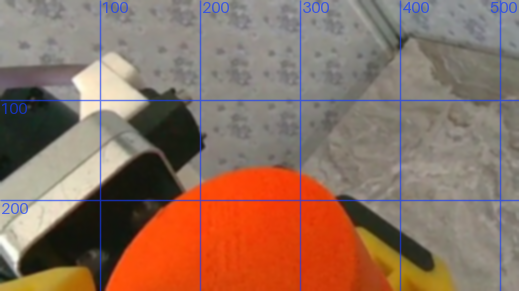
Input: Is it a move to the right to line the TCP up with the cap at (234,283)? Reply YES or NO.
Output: NO
